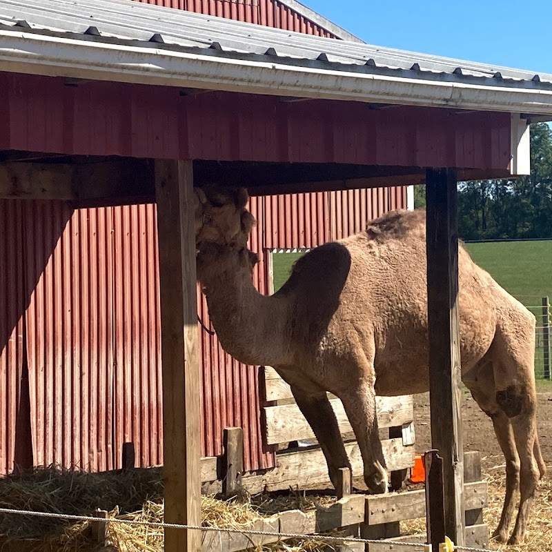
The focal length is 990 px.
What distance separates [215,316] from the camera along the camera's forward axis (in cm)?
711

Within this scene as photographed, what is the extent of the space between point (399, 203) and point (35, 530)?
22.0ft

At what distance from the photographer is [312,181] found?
784 centimetres

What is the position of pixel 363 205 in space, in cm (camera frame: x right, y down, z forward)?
(101, -82, 1147)

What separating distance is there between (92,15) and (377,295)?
3.52 metres

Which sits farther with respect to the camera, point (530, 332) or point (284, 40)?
point (530, 332)

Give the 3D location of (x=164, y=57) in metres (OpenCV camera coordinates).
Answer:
(-0.53, -1.03, 4.70)

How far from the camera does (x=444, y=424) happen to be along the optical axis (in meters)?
7.11

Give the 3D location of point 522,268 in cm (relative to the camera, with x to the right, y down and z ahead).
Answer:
(1357, -40, 5472)

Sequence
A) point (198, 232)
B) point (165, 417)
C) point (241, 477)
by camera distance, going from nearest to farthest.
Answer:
point (165, 417), point (198, 232), point (241, 477)

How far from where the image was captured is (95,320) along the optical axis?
8.96m

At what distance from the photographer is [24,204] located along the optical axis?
831cm

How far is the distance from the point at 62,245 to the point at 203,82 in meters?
4.13

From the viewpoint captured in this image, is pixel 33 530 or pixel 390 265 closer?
pixel 33 530

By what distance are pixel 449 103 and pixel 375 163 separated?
0.66 metres

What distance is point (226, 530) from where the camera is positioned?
4.78m

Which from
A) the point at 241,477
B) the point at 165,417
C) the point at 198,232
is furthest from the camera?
the point at 241,477

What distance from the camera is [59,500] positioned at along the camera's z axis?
692cm

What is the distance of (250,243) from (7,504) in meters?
4.35

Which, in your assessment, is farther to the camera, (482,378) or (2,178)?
(482,378)

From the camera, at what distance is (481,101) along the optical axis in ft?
20.5

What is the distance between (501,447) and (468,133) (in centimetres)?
369

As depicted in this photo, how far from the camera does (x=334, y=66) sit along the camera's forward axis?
535 centimetres
